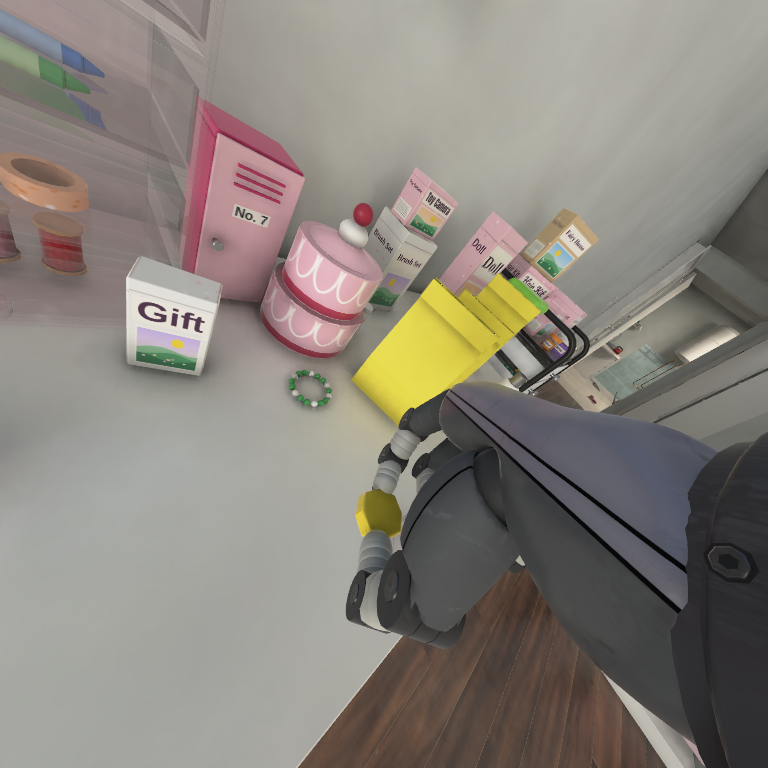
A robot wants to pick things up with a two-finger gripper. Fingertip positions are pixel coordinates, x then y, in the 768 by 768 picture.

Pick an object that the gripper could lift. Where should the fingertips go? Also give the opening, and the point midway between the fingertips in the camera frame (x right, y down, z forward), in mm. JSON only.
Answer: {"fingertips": [[282, 373], [335, 405]], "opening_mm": 80, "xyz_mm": [-100, 8, 363]}

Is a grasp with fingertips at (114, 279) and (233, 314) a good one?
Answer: Yes

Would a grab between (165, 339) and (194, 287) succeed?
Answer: Yes

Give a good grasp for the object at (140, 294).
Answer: [[108, 293], [230, 323]]

